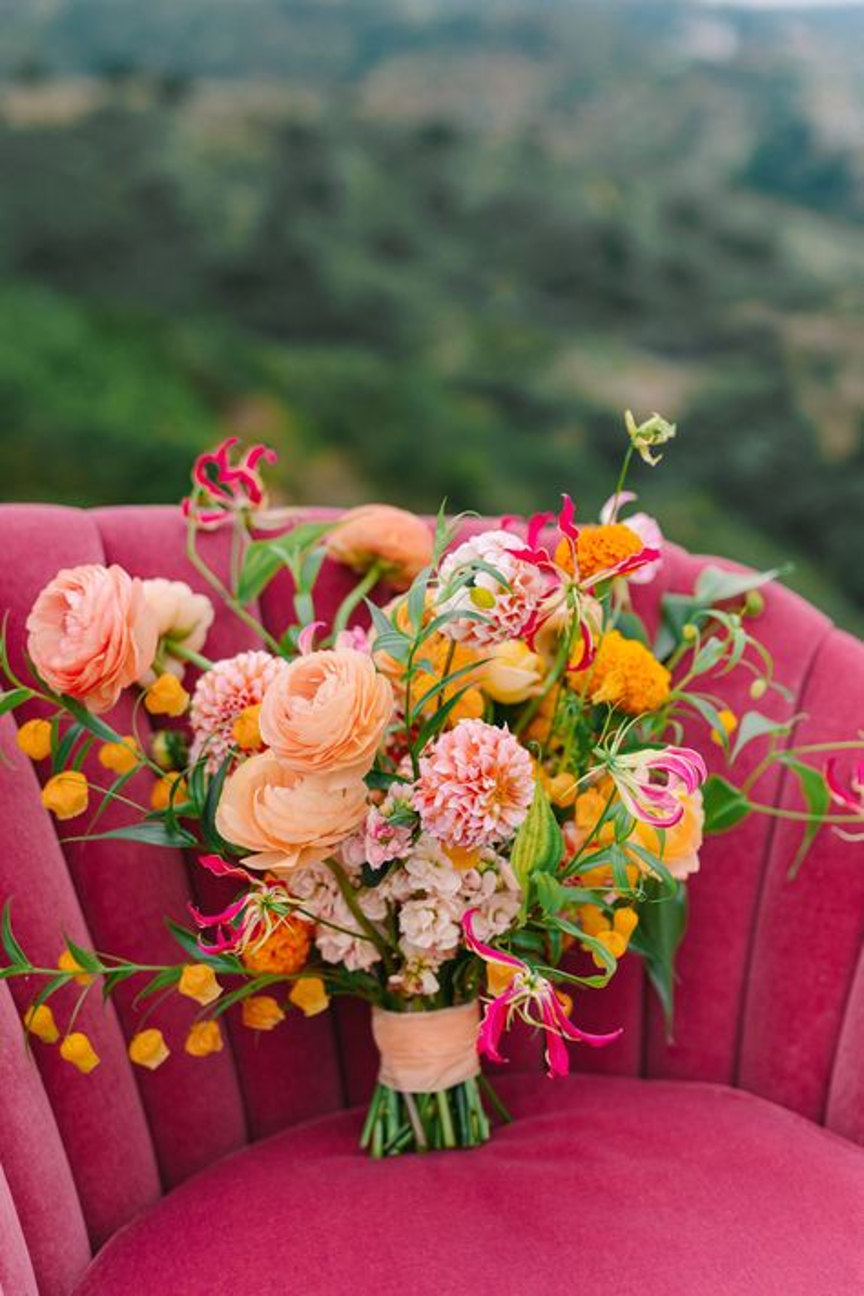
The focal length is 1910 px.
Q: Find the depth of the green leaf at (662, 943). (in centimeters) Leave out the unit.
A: 109.8
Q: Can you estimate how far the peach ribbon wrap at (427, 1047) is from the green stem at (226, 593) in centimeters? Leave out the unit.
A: 29.3
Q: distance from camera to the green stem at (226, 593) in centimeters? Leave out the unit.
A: 112.8
